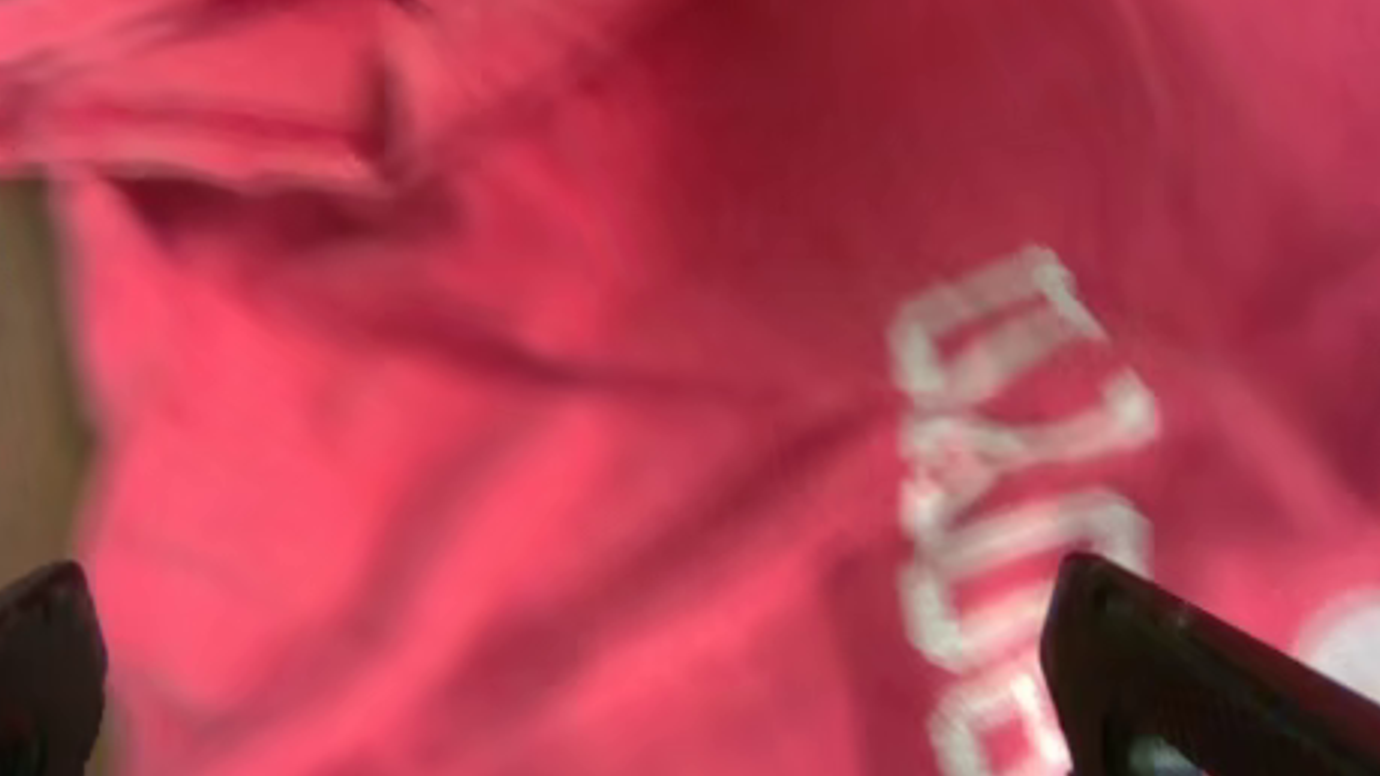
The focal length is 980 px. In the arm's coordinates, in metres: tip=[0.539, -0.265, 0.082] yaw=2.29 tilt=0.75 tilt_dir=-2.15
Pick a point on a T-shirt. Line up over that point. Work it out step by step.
T-shirt: pixel (795, 194)
Spot straight below the gripper: (688, 573)
Error right in the picture: about 0.022 m
Error up in the picture: about 0.069 m
Picture right, in the arm's axes = (cos(yaw), sin(yaw)) = (cos(2.29), sin(2.29)) = (-0.659, 0.752)
Picture up, in the arm's axes = (-sin(yaw), cos(yaw)) = (-0.752, -0.659)
Move = error right * picture right + error up * picture up = 0.022 * (-0.659, 0.752) + 0.069 * (-0.752, -0.659) = (-0.066, -0.029) m
Target = tip + move = (0.539, -0.265) + (-0.066, -0.029) = (0.473, -0.294) m
Distance to move = sqrt((-0.066)^2 + (-0.029)^2) = 0.072 m
Lined up before moving (within 0.02 m)? 0.072 >= 0.02, so no
